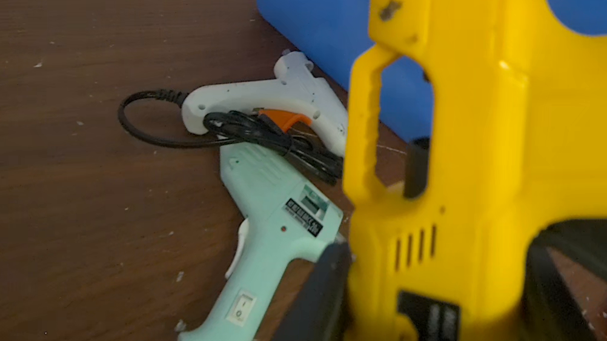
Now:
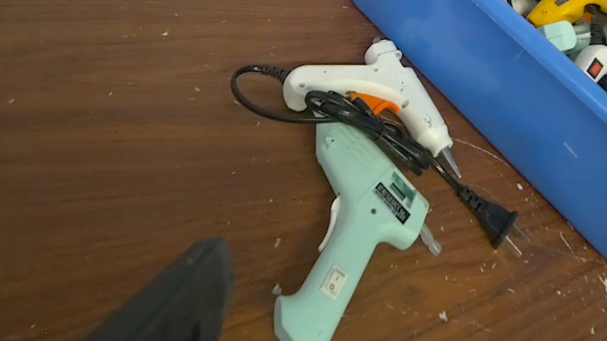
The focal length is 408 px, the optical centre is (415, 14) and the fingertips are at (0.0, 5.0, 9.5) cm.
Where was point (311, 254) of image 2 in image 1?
[218, 283]
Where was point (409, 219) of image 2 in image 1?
[322, 231]
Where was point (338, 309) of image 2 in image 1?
[247, 336]
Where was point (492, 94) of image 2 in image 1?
[403, 97]
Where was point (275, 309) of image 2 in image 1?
out of view
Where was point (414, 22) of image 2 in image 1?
[324, 31]
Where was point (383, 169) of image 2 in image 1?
[294, 184]
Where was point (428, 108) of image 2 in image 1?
[341, 116]
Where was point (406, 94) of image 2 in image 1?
[318, 105]
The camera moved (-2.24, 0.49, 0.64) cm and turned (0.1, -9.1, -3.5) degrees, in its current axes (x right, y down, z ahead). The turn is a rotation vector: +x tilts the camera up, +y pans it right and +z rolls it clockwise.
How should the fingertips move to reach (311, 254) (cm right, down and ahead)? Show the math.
In image 1: (218, 283)
Lens distortion: small
Without the rotation = (218, 283) rotated by (-0.1, 9.1, 3.5) degrees = (278, 257)
Disparity in x = 278 - 311 = -33 px
Pixels from centre = 278 - 415 = -137 px
Depth = (focal length * move right - pixels from centre * move ahead) / disparity = (408 * (-2.24) - (-137) * 0.64) / (-33) = (-913.92 - (-87.68)) / (-33) = -826.24 / (-33) = 25.0 cm
Right of the camera: about -6.4 cm
Down from the camera: about 13.7 cm
From the fingertips = (right, down, depth) - fingertips = (-6.4, 13.7, 25.0) - (0.0, 5.0, 9.5) = (-6.4, 8.7, 15.5) cm
Would closing now pinch that exact spot? no
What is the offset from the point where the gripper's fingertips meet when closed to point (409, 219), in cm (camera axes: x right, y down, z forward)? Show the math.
In image 1: (322, 231)
Lens distortion: small
Without the rotation = (322, 231) rotated by (-0.1, 9.1, 3.5) degrees = (376, 222)
Disparity in x = 376 - 409 = -33 px
Pixels from centre = 376 - 415 = -39 px
Depth = (focal length * move right - pixels from centre * move ahead) / disparity = (408 * (-2.24) - (-39) * 0.64) / (-33) = (-913.92 - (-24.96)) / (-33) = -888.96 / (-33) = 26.9 cm
Right of the camera: about -0.4 cm
Down from the camera: about 12.6 cm
From the fingertips = (right, down, depth) - fingertips = (-0.4, 12.6, 26.9) - (0.0, 5.0, 9.5) = (-0.4, 7.6, 17.4) cm
Would closing now pinch that exact spot? no
